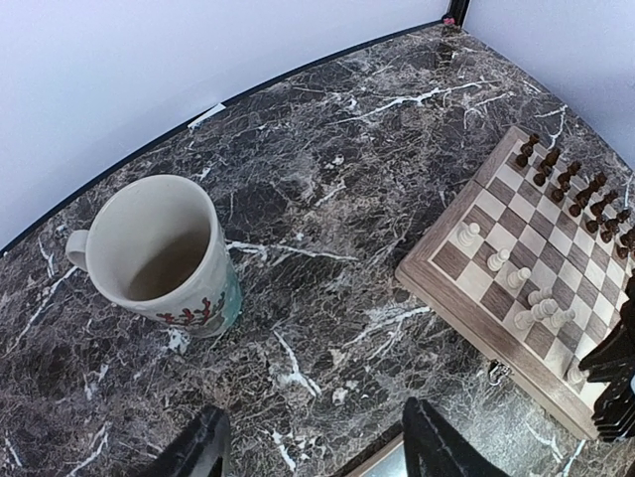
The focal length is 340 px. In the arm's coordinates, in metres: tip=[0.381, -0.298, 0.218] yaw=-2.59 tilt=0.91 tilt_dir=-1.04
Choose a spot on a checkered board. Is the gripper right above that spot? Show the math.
Checkered board: at (568, 258)
Going straight down, the gripper lands at: (311, 413)
Offset right in the picture ≈ 0.288 m
Offset up in the picture ≈ 0.127 m
Picture right, in the arm's axes = (cos(yaw), sin(yaw)) = (cos(-2.59), sin(-2.59)) = (-0.852, -0.524)
Picture up, in the arm's axes = (-sin(yaw), cos(yaw)) = (0.524, -0.852)
Move = offset right · picture right + offset up · picture up = 0.288 · (-0.852, -0.524) + 0.127 · (0.524, -0.852) = (-0.179, -0.259) m
Target = tip + move = (0.381, -0.298) + (-0.179, -0.259) = (0.202, -0.557) m
Distance to move = √((-0.179)² + (-0.259)²) = 0.315 m
Lined up (within 0.02 m)? 0.315 ≥ 0.02, so no
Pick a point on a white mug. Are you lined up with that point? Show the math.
White mug: at (153, 253)
Going straight down, the gripper lands at: (311, 413)
Offset right in the picture ≈ -0.133 m
Offset up in the picture ≈ 0.122 m
Picture right, in the arm's axes = (cos(yaw), sin(yaw)) = (cos(-2.59), sin(-2.59)) = (-0.852, -0.524)
Picture up, in the arm's axes = (-sin(yaw), cos(yaw)) = (0.524, -0.852)
Move = offset right · picture right + offset up · picture up = -0.133 · (-0.852, -0.524) + 0.122 · (0.524, -0.852) = (0.177, -0.034) m
Target = tip + move = (0.381, -0.298) + (0.177, -0.034) = (0.558, -0.332) m
Distance to move = √(0.177² + (-0.034)²) = 0.180 m
Lined up (within 0.02 m)? 0.180 ≥ 0.02, so no
